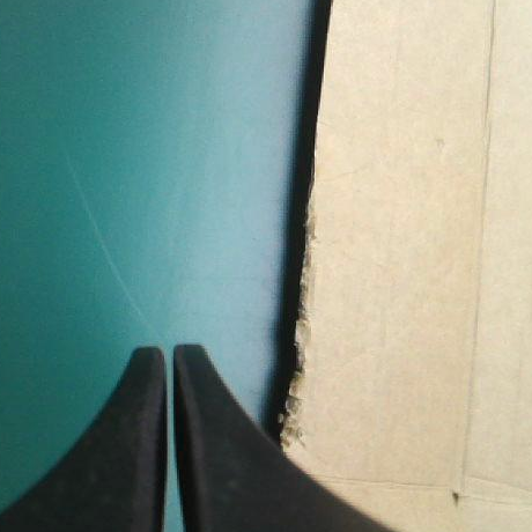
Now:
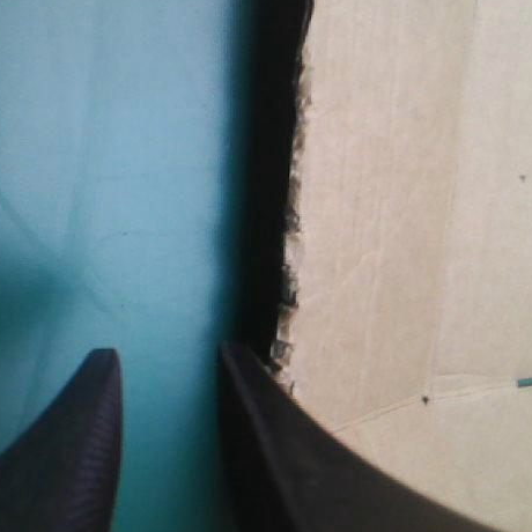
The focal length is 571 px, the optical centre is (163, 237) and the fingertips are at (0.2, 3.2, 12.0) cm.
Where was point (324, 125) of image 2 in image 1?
[326, 252]
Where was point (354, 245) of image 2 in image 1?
[357, 338]
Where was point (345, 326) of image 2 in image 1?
[351, 399]
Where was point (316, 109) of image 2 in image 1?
[319, 242]
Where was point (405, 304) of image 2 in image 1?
[418, 398]
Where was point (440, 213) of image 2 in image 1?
[456, 331]
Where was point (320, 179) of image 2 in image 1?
[323, 287]
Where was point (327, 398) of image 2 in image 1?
[335, 452]
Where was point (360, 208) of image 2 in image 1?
[362, 312]
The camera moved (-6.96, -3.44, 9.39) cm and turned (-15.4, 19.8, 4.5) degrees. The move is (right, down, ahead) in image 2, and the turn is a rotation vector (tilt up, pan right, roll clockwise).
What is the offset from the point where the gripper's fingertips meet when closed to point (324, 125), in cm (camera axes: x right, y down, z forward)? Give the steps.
Same point in image 1: (326, 252)
Lens distortion: small
Without the rotation = (326, 252) rotated by (15.4, -19.8, -4.5) degrees = (120, 92)
Parallax in x = 120 − 324 = -204 px
Pixels from centre = 120 − 163 = -43 px
Depth = (focal length × move right − pixels from centre × move ahead) ÷ parallax = (571 × (-6.96) − (-43) × 9.39) ÷ (-204) = (-3974.16 − (-403.77)) ÷ (-204) = -3570.39 ÷ (-204) = 17.5 cm
Right of the camera = (x − centre x) × depth ÷ focal length = (324 − 163) × 17.5 ÷ 571 = 4.9 cm
Down from the camera = (y − centre y) × depth ÷ focal length = (125 − 237) × 17.5 ÷ 571 = -3.4 cm
From the fingertips = (right, down, depth) − fingertips = (4.9, -3.4, 17.5) − (0.2, 3.2, 12.0) = (4.7, -6.6, 5.5) cm
Would the fingertips close on that exact spot? no
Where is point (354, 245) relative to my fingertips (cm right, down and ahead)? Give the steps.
Same point in image 1: (357, 338)
Lens distortion: small
Without the rotation = (357, 338) rotated by (15.4, -19.8, -4.5) degrees = (152, 174)
Parallax in x = 152 − 354 = -202 px
Pixels from centre = 152 − 163 = -11 px
Depth = (focal length × move right − pixels from centre × move ahead) ÷ parallax = (571 × (-6.96) − (-11) × 9.39) ÷ (-202) = (-3974.16 − (-103.29)) ÷ (-202) = -3870.87 ÷ (-202) = 19.2 cm
Right of the camera = (x − centre x) × depth ÷ focal length = (354 − 163) × 19.2 ÷ 571 = 6.4 cm
Down from the camera = (y − centre y) × depth ÷ focal length = (245 − 237) × 19.2 ÷ 571 = 0.3 cm
From the fingertips = (right, down, depth) − fingertips = (6.4, 0.3, 19.2) − (0.2, 3.2, 12.0) = (6.2, -2.9, 7.2) cm
Would the fingertips close on that exact spot? no
